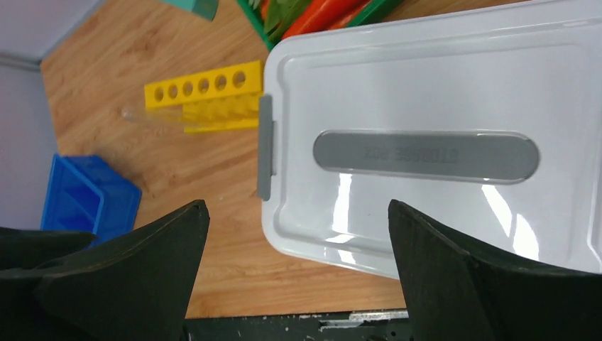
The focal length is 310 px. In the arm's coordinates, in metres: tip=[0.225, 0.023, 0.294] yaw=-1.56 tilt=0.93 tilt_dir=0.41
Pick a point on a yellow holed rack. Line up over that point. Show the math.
Yellow holed rack: at (216, 94)
Going straight down, the gripper lands at: (362, 182)
Gap right in the picture: about -0.221 m
Gap up in the picture: about 0.109 m
Picture right, in the arm's axes = (cos(yaw), sin(yaw)) = (cos(-1.56), sin(-1.56)) = (0.011, -1.000)
Picture up, in the arm's axes = (-sin(yaw), cos(yaw)) = (1.000, 0.011)
Move = gap right * picture right + gap up * picture up = -0.221 * (0.011, -1.000) + 0.109 * (1.000, 0.011) = (0.107, 0.222) m
New position = tip + move = (0.225, 0.023) + (0.107, 0.222) = (0.332, 0.245) m
Length of the move = sqrt(0.107^2 + 0.222^2) = 0.246 m
Lined up before moving (within 0.02 m)? 0.246 >= 0.02, so no
